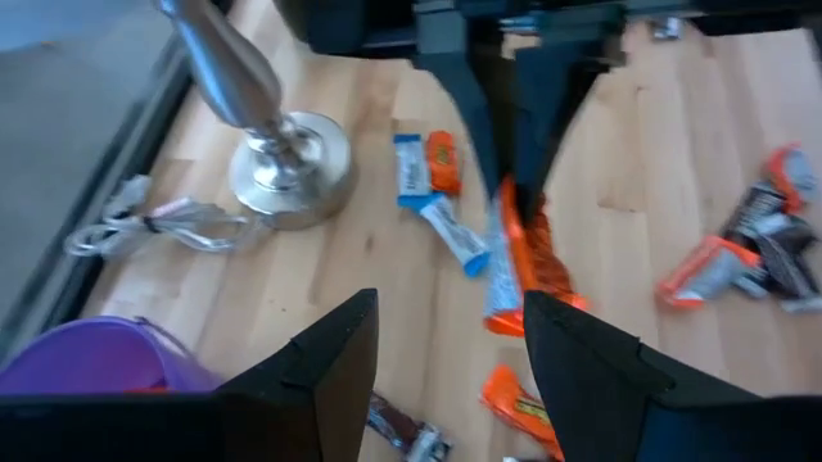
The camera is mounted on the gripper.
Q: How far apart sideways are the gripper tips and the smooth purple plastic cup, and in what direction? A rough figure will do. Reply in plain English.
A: 25 cm left to line up with the smooth purple plastic cup.
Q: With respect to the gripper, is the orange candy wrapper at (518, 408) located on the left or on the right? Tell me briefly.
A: Hmm, right.
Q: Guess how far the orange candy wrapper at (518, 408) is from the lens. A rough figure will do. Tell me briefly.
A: 31 cm from the camera.
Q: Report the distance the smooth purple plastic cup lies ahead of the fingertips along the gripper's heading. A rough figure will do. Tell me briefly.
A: About 16 cm, forward only.
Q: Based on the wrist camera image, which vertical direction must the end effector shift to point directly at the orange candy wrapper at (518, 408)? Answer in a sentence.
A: Nudge it down.
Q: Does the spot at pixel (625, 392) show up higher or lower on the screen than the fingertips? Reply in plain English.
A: In the camera image, the spot at pixel (625, 392) appears lower than the fingertips.
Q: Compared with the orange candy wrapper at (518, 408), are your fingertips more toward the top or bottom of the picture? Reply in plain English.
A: The fingertips are closer to the top edge than the orange candy wrapper at (518, 408).
